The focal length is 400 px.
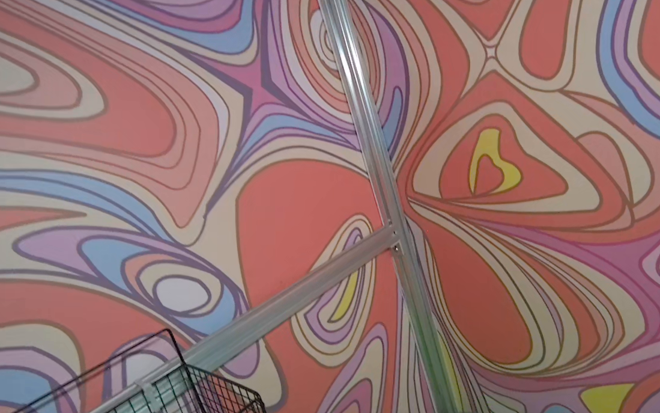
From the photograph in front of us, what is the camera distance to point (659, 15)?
15.31 inches

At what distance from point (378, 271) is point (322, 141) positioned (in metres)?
0.248

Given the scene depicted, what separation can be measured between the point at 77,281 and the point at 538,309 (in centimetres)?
62.3

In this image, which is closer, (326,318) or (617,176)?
(617,176)

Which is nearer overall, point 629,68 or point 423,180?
point 629,68

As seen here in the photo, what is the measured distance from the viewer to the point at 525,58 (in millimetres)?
509

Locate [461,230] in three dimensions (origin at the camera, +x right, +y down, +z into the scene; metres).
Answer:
(0.233, 0.040, 0.676)

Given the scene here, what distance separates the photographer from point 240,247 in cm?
60.7

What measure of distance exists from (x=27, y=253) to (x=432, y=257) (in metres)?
0.564

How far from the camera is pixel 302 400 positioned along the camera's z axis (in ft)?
2.112

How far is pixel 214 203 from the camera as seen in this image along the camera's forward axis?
1.940 feet

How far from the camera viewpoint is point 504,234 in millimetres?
613

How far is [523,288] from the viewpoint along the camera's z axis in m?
0.616

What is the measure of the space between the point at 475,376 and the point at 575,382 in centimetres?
20.4

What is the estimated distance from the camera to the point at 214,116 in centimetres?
60.0

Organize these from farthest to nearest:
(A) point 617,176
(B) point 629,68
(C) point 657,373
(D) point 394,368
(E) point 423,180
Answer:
(D) point 394,368 > (E) point 423,180 > (C) point 657,373 > (A) point 617,176 > (B) point 629,68

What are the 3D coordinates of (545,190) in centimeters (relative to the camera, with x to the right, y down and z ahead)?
(31.7, -2.3, 54.2)

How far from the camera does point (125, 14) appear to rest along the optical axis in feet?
1.793

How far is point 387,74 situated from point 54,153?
462 millimetres

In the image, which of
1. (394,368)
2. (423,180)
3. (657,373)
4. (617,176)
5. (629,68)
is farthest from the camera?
(394,368)

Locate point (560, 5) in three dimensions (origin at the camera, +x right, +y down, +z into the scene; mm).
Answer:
(287, -235, 460)

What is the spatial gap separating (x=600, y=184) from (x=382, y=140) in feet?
1.246
